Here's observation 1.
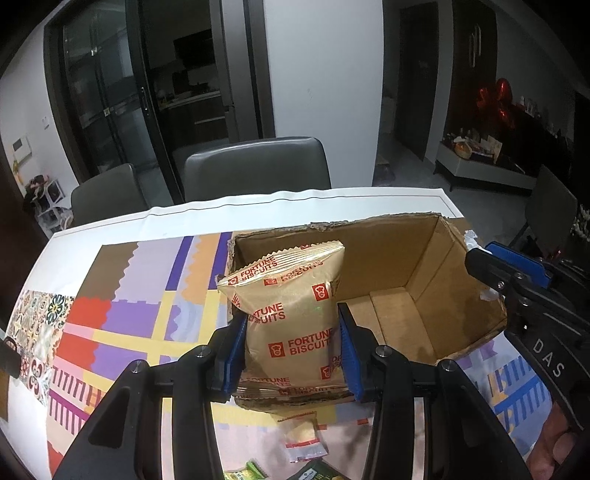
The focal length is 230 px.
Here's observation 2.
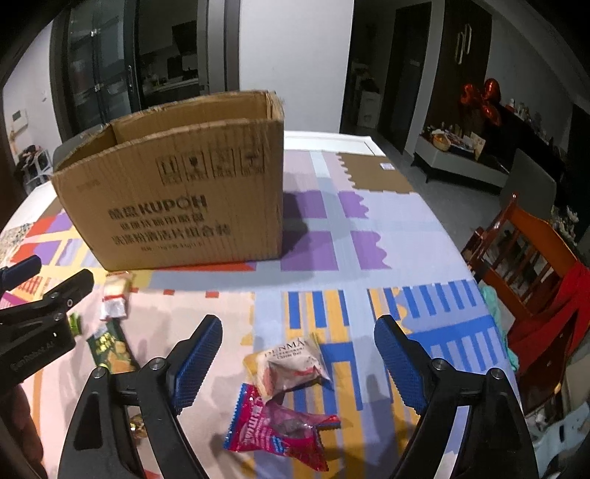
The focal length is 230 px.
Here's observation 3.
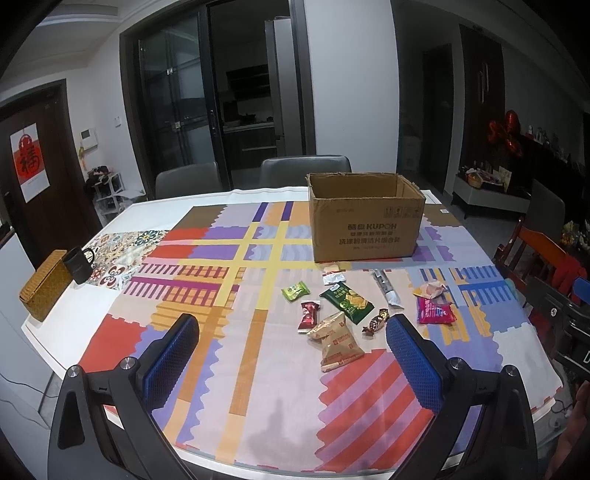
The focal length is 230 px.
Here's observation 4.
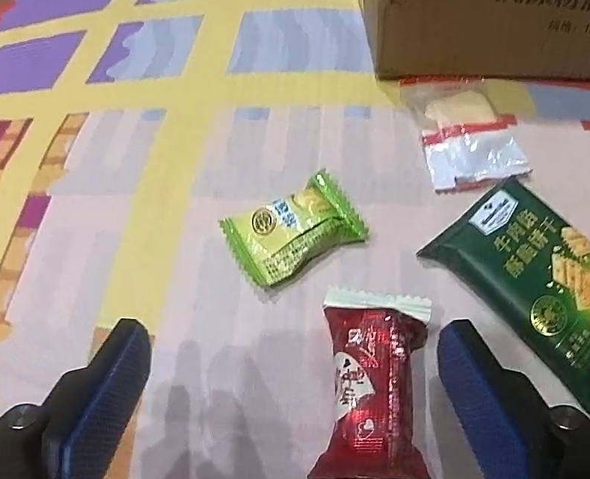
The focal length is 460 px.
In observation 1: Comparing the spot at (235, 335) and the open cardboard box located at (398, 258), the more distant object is the open cardboard box located at (398, 258).
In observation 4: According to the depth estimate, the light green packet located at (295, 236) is 16 centimeters from the camera.
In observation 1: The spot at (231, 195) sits 55 centimeters from the camera.
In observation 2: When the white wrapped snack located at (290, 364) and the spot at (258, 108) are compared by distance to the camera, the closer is the white wrapped snack located at (290, 364).
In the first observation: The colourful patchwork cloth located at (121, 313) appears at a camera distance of 32 centimeters.
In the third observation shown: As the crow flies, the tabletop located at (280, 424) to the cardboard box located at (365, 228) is 37 centimeters.
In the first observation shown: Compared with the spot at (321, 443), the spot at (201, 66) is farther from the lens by 213 centimeters.
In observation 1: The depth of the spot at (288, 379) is 9 centimeters.
